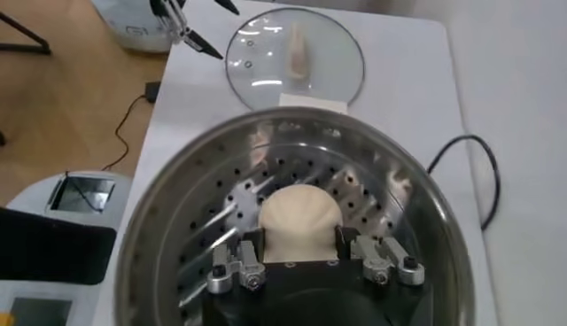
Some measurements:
Question: Relative to the camera, is pixel (391, 184) nearer than pixel (145, 60)?
a: No
b: Yes
Answer: b: Yes

Question: Estimate how far from the lens pixel (219, 37) is.
a: 0.603 metres
b: 0.311 metres
Answer: a: 0.603 metres

Question: Estimate the real-world distance between pixel (468, 298) and pixel (219, 37).
a: 1.539 metres
b: 0.962 metres
c: 0.601 metres
Answer: c: 0.601 metres

Question: What distance separates pixel (2, 109) from the camera?
a: 0.728 metres
b: 1.353 metres
Answer: b: 1.353 metres

